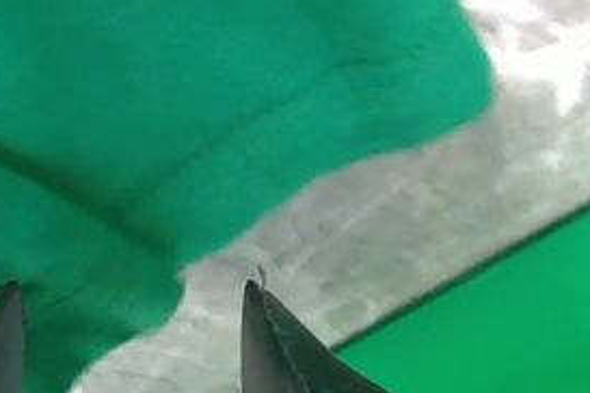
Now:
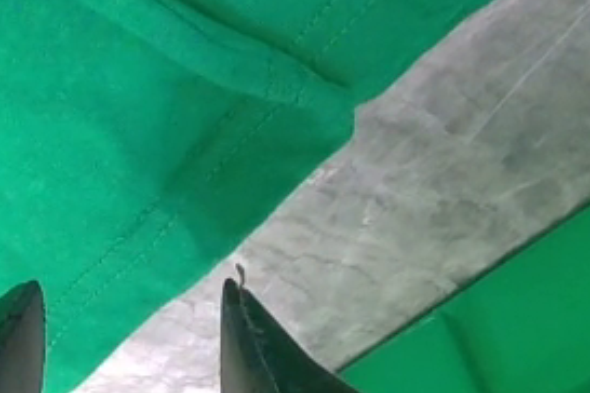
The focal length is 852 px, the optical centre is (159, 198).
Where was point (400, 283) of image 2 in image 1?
[203, 388]
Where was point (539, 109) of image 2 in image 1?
[362, 244]
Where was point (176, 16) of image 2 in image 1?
[8, 167]
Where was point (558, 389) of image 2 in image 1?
out of view
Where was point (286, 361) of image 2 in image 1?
on the gripper
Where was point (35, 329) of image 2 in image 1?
on the gripper
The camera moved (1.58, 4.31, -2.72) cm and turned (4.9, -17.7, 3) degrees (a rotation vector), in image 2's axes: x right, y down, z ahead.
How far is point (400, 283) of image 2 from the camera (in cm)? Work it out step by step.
Same point in image 1: (203, 388)
Lens distortion: small
Without the rotation = (203, 388) rotated by (-4.9, 17.7, -3) degrees = (498, 473)
Shift in y = 473 - 283 = 190 px
Pixels from centre = 473 - 198 = 275 px
Depth = (focal length * move down - pixels from centre * move ahead) / shift = (852 * 4.31 - 275 * (-2.72)) / 190 = (3672.12 - (-748)) / 190 = 4420.12 / 190 = 23.3 cm
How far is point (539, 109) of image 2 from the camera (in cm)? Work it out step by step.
Same point in image 1: (362, 244)
Lens distortion: small
Without the rotation = (362, 244) rotated by (-4.9, 17.7, -3) degrees = (681, 310)
Shift in y = 310 - 109 = 201 px
Pixels from centre = 310 - 198 = 112 px
Depth = (focal length * move down - pixels from centre * move ahead) / shift = (852 * 4.31 - 112 * (-2.72)) / 201 = (3672.12 - (-304.64)) / 201 = 3976.76 / 201 = 19.8 cm
